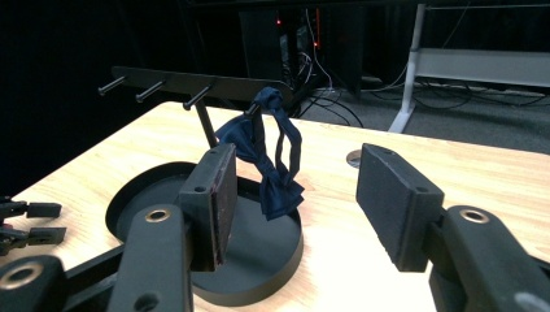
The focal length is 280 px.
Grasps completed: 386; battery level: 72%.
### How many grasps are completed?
386 grasps have been completed.

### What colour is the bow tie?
Dark navy blue

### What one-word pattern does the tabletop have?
Woodgrain

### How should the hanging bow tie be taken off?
Grip it gently and slide it off the peg.

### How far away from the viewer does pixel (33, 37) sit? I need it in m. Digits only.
0.95

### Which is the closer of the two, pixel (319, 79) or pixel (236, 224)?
pixel (236, 224)

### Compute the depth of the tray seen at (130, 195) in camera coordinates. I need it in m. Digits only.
0.44

